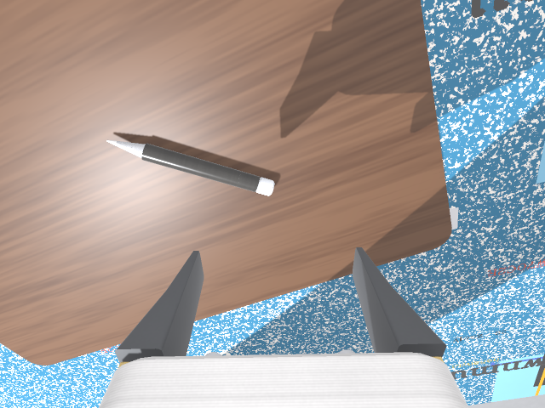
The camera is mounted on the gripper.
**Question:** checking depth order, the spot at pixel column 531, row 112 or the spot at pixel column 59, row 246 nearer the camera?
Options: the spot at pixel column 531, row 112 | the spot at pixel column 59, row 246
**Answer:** the spot at pixel column 531, row 112

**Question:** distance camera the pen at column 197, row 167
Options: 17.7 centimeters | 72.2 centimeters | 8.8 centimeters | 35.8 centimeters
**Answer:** 17.7 centimeters

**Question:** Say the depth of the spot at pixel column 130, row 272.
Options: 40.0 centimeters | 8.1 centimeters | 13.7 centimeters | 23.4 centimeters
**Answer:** 23.4 centimeters

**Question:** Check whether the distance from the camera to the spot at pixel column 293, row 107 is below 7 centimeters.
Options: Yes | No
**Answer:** No

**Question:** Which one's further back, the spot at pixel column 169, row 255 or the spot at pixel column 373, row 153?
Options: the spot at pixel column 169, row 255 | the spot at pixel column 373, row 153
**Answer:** the spot at pixel column 169, row 255

